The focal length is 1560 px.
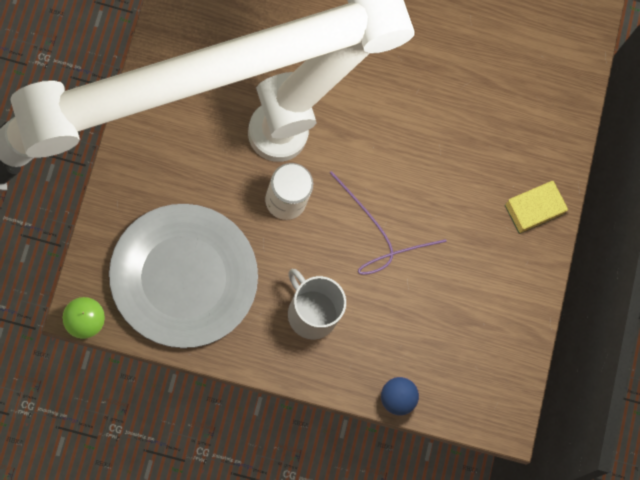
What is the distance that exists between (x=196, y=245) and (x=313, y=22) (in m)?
0.560

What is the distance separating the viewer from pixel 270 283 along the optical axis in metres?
2.771

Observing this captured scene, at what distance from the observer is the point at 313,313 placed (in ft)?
9.064

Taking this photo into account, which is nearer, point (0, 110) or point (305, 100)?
point (305, 100)

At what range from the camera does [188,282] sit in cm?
274.8

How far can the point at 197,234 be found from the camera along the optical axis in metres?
2.771

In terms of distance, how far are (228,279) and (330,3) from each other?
0.572 m

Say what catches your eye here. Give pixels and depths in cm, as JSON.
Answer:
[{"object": "can", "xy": [289, 191], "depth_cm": 270.5}]

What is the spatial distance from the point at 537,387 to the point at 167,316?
0.670m

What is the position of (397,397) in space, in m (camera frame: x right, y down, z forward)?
(0.133, 0.271, 2.680)

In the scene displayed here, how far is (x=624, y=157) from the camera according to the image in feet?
9.911

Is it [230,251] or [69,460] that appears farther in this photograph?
[69,460]

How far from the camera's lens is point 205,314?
8.977ft

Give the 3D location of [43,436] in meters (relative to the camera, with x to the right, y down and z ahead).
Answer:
(-0.594, 0.422, 3.350)

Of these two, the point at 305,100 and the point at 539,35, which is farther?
the point at 539,35

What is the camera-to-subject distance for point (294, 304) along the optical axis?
2663 mm

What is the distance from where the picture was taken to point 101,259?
9.000ft

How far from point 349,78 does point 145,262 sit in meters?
0.517
